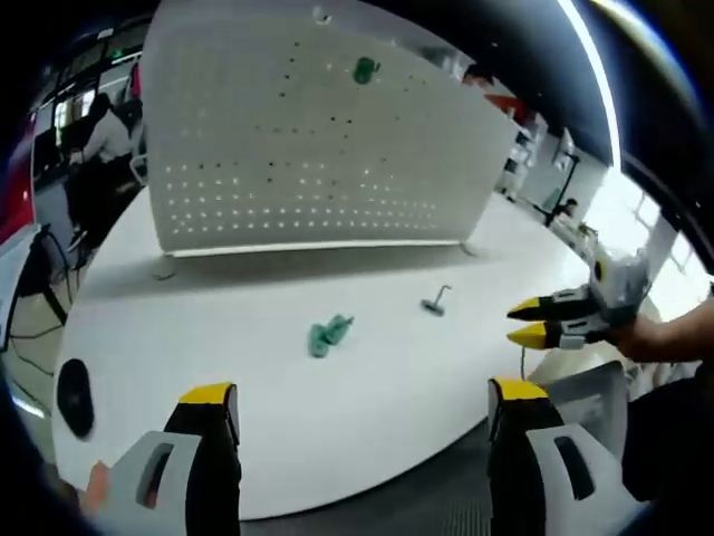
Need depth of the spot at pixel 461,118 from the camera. 35 cm.
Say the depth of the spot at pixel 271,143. 28 cm.
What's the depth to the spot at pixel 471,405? 25 cm.
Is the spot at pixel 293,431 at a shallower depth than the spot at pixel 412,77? Yes.
